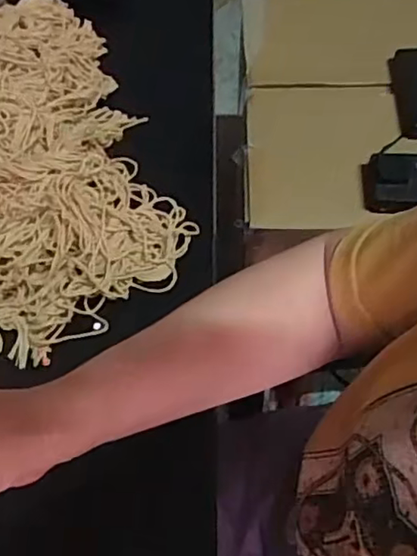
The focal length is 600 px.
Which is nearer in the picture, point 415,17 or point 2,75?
point 2,75

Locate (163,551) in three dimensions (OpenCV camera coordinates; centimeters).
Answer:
(-3.9, 23.5, 51.4)

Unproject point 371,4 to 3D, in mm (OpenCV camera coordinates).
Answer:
(319, -532, 1192)

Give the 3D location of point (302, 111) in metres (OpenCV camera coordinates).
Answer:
(0.140, -0.248, 0.910)

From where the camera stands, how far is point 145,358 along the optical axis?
306 millimetres

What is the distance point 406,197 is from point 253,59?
0.569 m

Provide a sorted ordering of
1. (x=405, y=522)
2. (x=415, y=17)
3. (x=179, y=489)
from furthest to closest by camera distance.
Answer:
(x=415, y=17) > (x=179, y=489) > (x=405, y=522)

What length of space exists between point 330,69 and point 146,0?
2.615 ft

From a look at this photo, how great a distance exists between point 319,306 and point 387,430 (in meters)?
0.098

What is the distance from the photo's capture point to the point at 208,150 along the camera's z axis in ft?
1.905

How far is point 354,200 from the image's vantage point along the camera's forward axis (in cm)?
85.2

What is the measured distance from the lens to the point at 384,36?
4.198 ft

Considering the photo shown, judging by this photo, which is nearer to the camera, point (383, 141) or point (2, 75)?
point (2, 75)

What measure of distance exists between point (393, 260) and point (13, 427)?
209mm

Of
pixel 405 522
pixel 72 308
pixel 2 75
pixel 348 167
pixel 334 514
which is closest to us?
pixel 405 522

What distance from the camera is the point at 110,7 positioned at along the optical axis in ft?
1.943

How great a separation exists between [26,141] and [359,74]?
41.20 inches

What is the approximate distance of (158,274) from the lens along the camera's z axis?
43.6 cm

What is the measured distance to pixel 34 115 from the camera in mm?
476

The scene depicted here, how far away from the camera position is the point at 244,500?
55.0 cm

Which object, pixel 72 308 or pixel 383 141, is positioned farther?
pixel 383 141

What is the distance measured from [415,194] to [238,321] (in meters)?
0.554

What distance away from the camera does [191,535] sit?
52.9 cm
